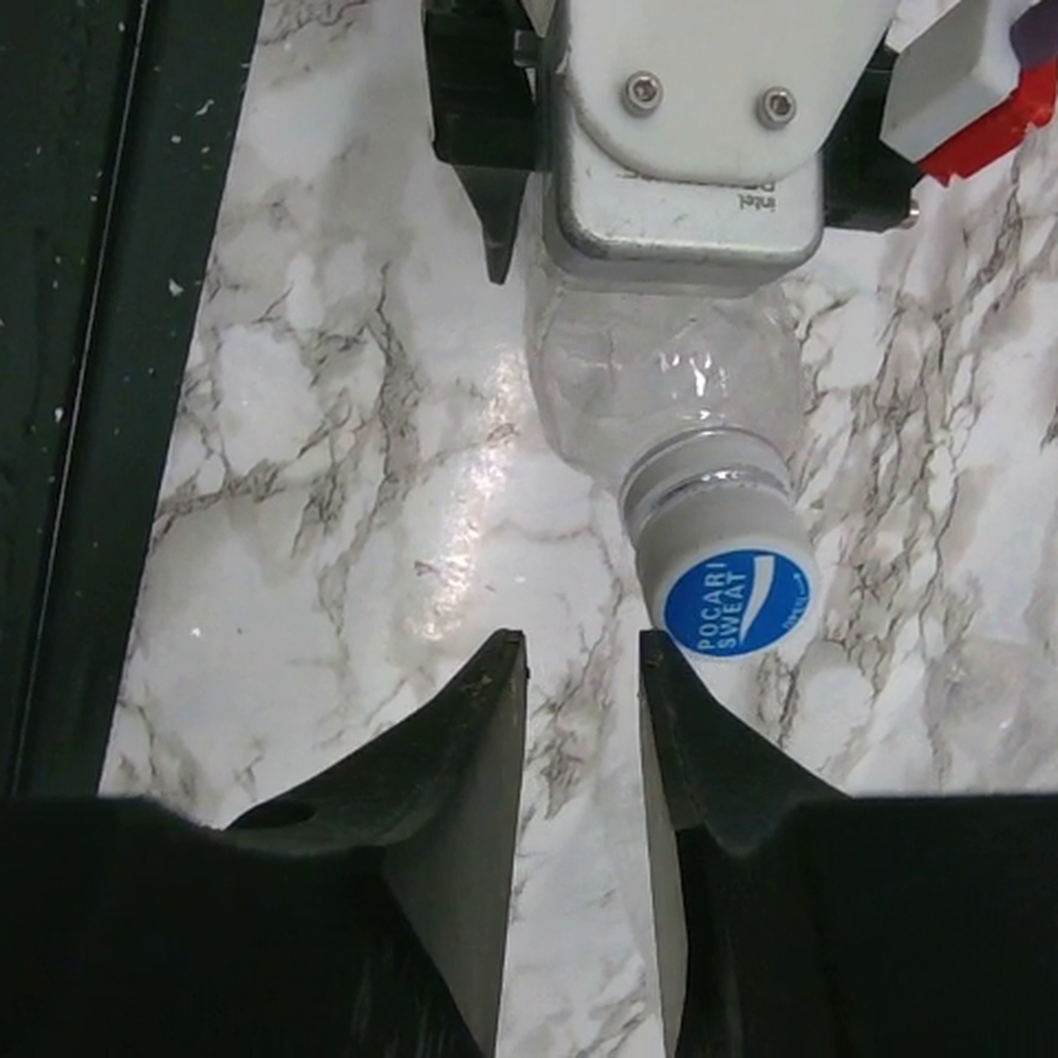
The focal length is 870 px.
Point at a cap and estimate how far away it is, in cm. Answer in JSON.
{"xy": [726, 563], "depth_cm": 13.8}
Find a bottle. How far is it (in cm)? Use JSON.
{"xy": [666, 391], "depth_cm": 15.9}
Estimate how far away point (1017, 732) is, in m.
0.48
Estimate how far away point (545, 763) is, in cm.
42.9
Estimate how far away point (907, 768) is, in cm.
48.1
